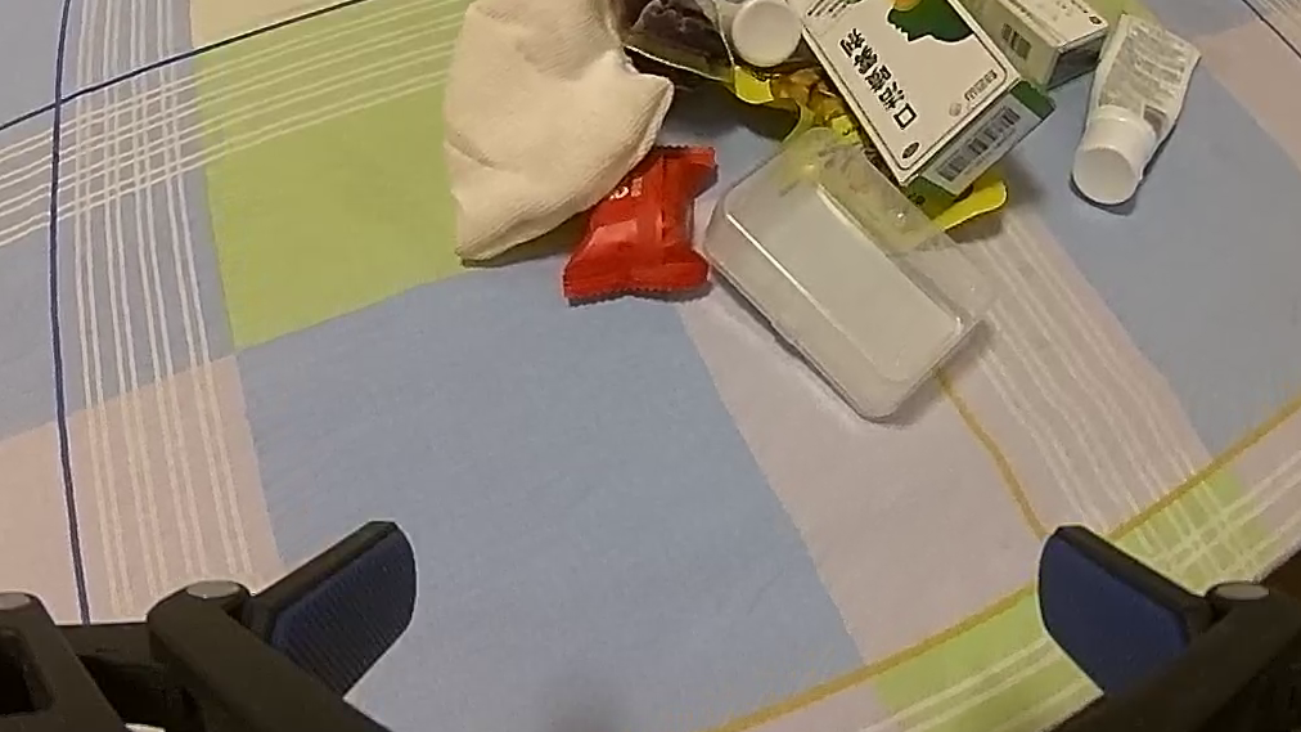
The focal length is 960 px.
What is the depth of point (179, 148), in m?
0.35
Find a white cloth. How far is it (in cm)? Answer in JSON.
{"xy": [550, 112], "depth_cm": 31.4}
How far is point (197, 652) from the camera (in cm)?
7.8
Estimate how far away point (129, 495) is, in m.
0.27
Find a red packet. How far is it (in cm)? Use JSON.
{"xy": [637, 246], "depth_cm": 31.4}
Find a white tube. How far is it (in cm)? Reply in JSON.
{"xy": [1143, 72], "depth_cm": 40.3}
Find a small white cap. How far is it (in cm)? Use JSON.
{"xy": [1115, 147], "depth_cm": 34.7}
